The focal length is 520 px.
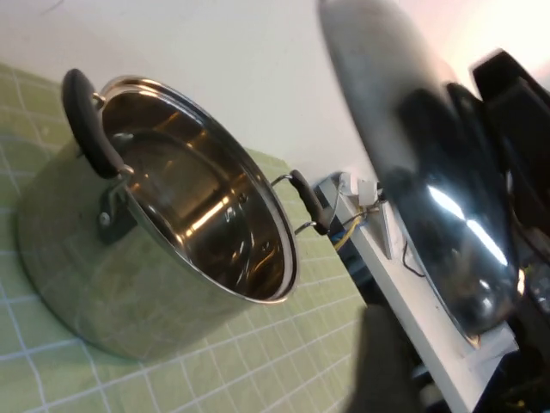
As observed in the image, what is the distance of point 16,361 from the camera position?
369mm

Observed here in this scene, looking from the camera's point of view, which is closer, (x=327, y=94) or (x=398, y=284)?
(x=327, y=94)

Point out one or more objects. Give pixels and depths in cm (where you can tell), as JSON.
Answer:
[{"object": "pot", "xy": [103, 275], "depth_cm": 38.1}, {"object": "lid", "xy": [430, 199]}]

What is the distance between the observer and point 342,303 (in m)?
0.877

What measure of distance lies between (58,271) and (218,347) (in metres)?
0.212

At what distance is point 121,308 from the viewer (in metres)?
0.392

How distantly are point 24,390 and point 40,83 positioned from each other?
368 millimetres

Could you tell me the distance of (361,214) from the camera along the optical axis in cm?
119.0

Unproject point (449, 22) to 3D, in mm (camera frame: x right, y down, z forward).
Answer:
(302, -324, 889)

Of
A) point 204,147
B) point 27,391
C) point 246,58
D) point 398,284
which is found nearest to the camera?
point 27,391

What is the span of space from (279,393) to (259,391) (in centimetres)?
3.7

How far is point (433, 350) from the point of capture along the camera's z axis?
3.396 feet

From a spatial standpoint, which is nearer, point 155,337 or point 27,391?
point 27,391

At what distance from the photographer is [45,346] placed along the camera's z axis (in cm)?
39.4

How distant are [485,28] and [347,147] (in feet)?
1.063

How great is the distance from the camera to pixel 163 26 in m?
0.572

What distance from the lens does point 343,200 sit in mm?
1171

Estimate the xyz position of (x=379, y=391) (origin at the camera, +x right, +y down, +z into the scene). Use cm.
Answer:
(1.6, 2.6, 7.8)
